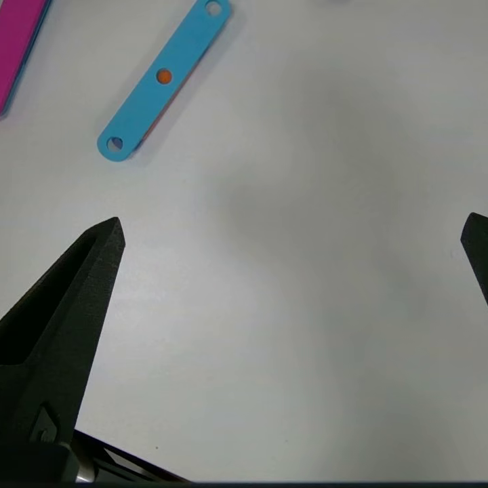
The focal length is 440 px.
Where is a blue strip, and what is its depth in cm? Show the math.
Pixel: (200, 28)
Opposite edges: (150, 67), (179, 88)
Apparent size = sqrt((179 - 150)**2 + (88 - 67)**2) = 36 px
True size ~ 2.0 cm
Depth = focal length * true size / apparent size = 440 * 2.0 / 36 = 24.4 cm
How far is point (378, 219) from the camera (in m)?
0.293
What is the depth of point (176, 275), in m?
0.284
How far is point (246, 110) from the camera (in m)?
0.280
